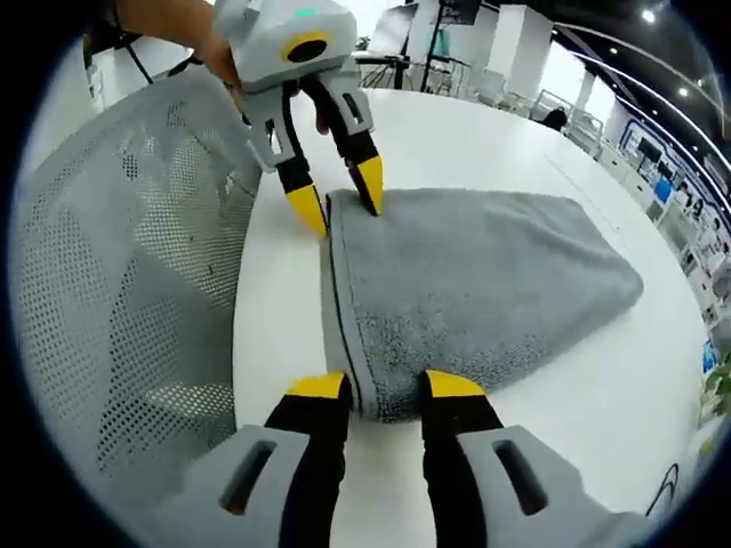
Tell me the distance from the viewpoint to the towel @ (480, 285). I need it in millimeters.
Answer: 164 millimeters
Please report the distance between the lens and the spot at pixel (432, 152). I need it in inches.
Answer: 12.5 inches
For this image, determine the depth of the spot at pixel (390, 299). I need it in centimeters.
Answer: 15.5 centimeters
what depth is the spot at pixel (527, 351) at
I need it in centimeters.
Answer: 13.3 centimeters
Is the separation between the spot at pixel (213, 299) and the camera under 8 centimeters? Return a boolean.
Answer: false
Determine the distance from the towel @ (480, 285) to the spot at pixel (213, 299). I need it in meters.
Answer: 0.191 meters
